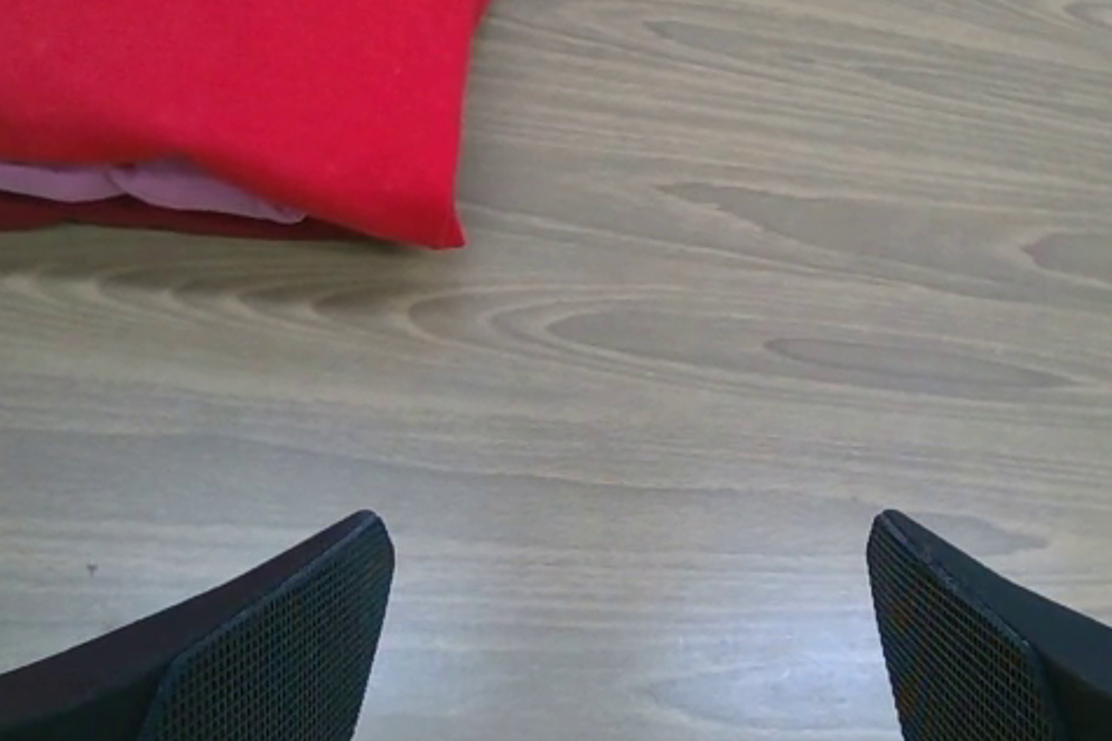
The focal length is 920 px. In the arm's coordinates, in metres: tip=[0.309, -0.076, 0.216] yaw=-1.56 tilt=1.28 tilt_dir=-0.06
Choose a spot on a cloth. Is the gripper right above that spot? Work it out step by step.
Cloth: pixel (260, 12)
Going straight down, the gripper lands at: (507, 680)
Gap right in the picture ≈ -0.101 m
Gap up in the picture ≈ 0.191 m
Picture right, in the arm's axes = (cos(yaw), sin(yaw)) = (cos(-1.56), sin(-1.56)) = (0.011, -1.000)
Picture up, in the arm's axes = (-sin(yaw), cos(yaw)) = (1.000, 0.011)
Move = gap right · picture right + gap up · picture up = -0.101 · (0.011, -1.000) + 0.191 · (1.000, 0.011) = (0.190, 0.103) m
Target = tip + move = (0.309, -0.076) + (0.190, 0.103) = (0.499, 0.027) m
Distance to move = √(0.190² + 0.103²) = 0.216 m
Lined up (within 0.02 m)? 0.216 ≥ 0.02, so no
